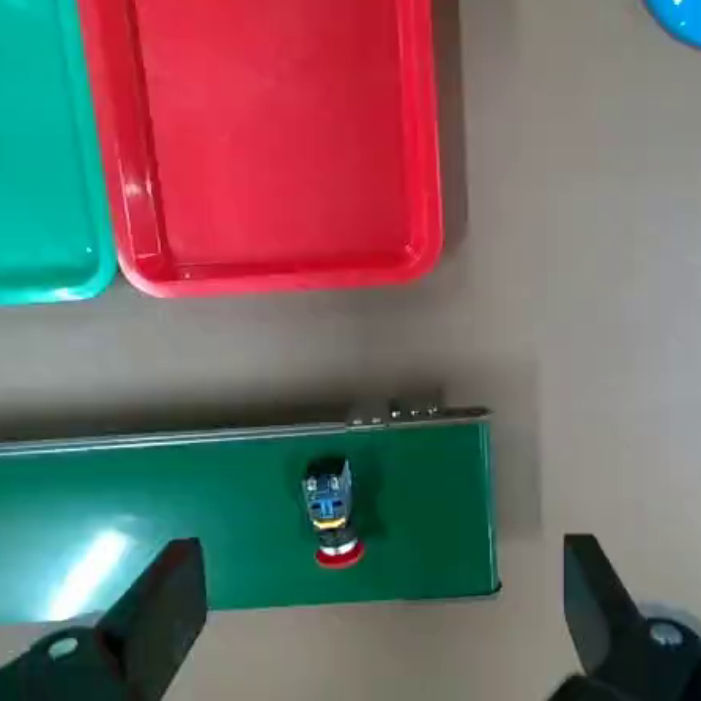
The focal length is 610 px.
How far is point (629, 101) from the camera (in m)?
0.49
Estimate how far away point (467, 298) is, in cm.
52.4
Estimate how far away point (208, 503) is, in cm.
48.9
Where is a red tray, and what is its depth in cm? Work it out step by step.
Position in the image: (260, 71)
Endpoints: (98, 122), (435, 103)
Size in pixels = √((435 - 98)² + (122 - 103)²) = 338 px
True size ≈ 26.1 cm
Depth = focal length × true size / size in pixels = 610 × 26.1 / 338 = 47.1 cm
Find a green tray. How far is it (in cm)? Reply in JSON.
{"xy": [13, 211], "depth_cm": 51.0}
